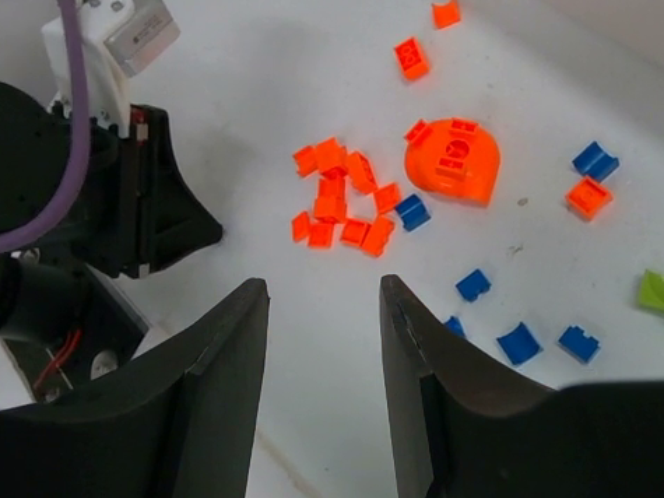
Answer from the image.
Query: Suppose you trimmed away the right half of the picture. Would most of the small orange lego near x=589, y=195 remain?
Result: no
Query: If someone blew on the blue brick near x=583, y=346 from the side facing away from the middle of the photo, which way would it drift in the image, right or left?
Result: left
